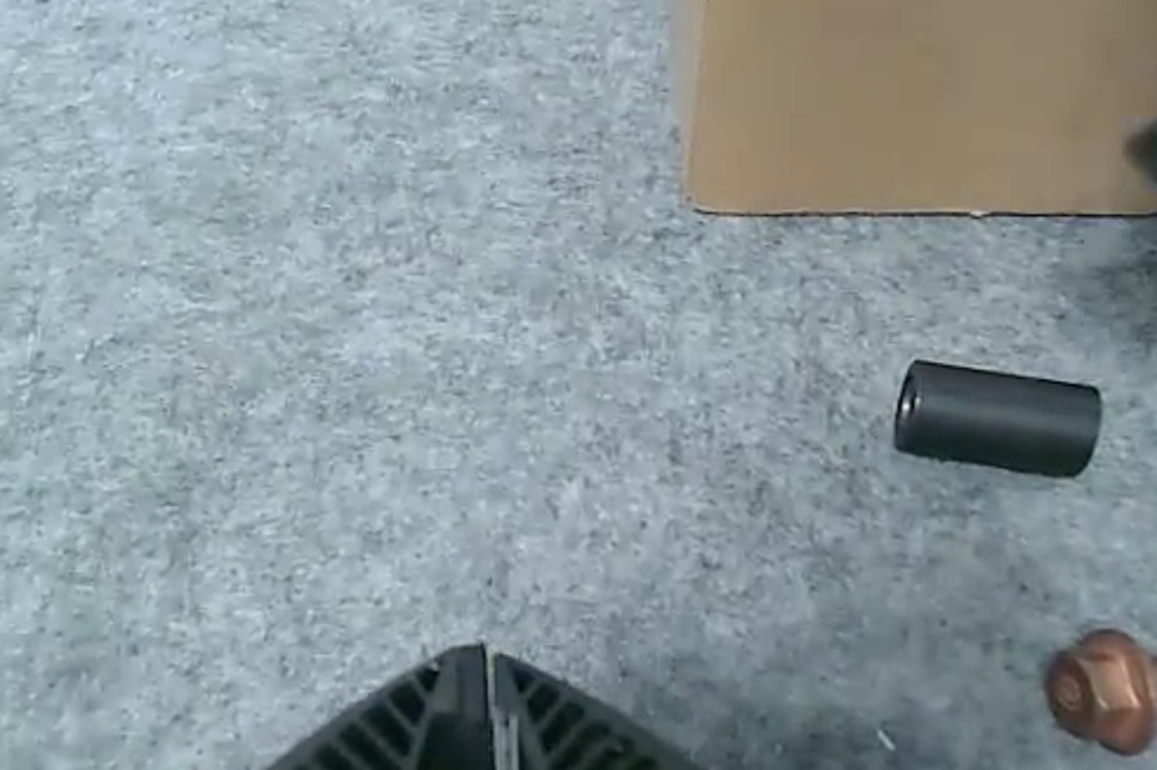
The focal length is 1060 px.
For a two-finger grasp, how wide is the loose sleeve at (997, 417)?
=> 1.9 centimetres
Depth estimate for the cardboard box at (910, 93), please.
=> 22.5 centimetres
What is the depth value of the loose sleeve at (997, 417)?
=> 20.3 centimetres
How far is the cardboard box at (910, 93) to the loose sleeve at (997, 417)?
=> 7.4 centimetres
